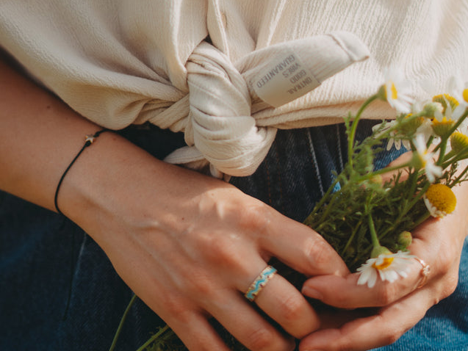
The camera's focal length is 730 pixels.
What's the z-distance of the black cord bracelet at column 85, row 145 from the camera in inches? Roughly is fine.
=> 18
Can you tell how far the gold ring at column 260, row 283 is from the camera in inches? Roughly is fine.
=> 16
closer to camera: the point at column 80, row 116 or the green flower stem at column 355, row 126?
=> green flower stem at column 355, row 126
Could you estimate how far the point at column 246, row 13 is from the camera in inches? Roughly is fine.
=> 18
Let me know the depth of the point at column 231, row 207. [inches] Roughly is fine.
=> 17
